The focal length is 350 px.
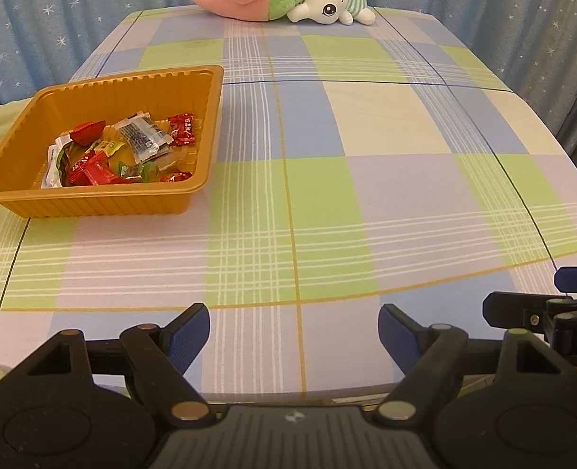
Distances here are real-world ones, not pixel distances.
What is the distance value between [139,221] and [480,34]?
1148 mm

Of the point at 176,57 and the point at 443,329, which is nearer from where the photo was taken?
the point at 443,329

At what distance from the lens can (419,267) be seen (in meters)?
0.31

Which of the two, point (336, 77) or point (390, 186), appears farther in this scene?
point (336, 77)

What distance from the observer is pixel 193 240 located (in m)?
0.32

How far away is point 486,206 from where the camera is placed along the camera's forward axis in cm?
36.2

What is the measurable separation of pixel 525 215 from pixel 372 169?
200 mm

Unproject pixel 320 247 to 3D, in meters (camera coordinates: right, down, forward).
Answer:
(0.029, 0.012, 0.325)

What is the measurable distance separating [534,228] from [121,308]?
17.60 inches

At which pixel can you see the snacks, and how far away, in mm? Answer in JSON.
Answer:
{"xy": [123, 154], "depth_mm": 386}

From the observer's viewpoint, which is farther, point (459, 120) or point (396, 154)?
point (459, 120)

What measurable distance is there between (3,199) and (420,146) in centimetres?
48.0

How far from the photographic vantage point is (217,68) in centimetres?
39.1

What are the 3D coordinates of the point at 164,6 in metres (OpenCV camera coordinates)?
(-0.332, -0.597, 0.749)

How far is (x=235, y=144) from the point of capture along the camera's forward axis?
0.40 metres

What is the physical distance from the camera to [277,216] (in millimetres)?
344

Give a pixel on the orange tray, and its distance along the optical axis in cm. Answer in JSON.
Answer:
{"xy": [104, 206], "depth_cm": 30.7}

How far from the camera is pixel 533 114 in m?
0.50

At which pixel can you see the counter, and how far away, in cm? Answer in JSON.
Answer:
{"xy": [398, 189], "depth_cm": 37.2}

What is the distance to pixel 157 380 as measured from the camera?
0.07 m
